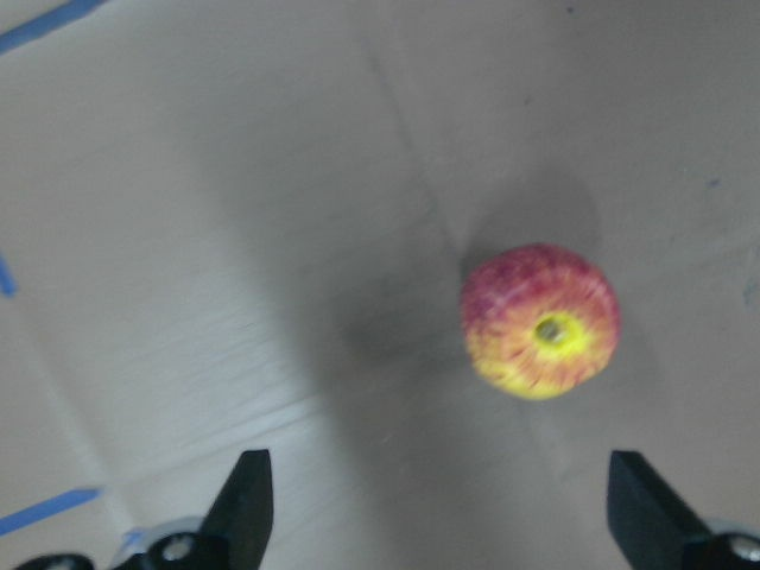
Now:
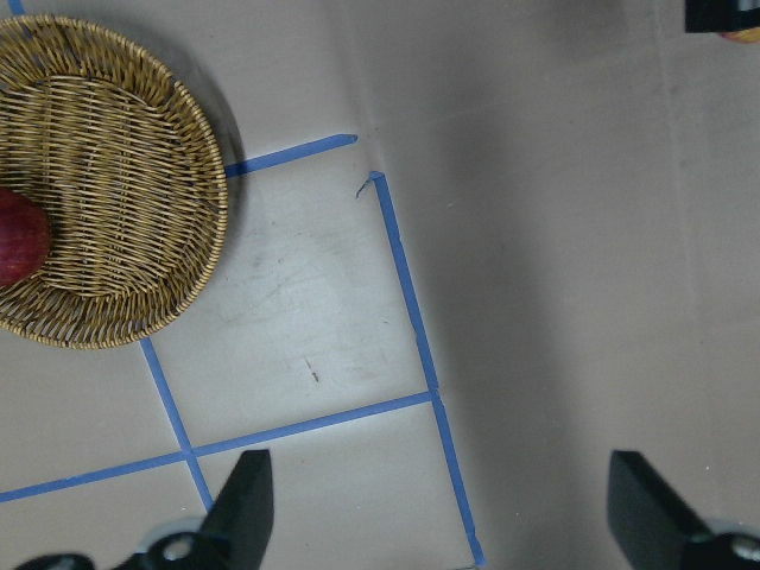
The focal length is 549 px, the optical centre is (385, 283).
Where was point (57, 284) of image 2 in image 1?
out of view
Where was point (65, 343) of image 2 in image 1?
out of view
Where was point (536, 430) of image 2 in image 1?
out of view
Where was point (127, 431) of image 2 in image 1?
out of view
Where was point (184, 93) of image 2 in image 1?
out of view
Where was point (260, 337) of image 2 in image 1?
out of view
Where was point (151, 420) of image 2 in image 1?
out of view
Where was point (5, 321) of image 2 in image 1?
out of view
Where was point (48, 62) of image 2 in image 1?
out of view
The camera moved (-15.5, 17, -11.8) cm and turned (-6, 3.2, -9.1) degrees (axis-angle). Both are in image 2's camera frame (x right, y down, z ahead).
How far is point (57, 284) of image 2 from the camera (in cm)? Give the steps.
Same point in image 1: out of view, so can't triangulate
Depth by eye ≈ 45.9 cm
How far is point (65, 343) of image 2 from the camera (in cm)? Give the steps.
Same point in image 1: out of view, so can't triangulate
Depth by eye ≈ 44.7 cm
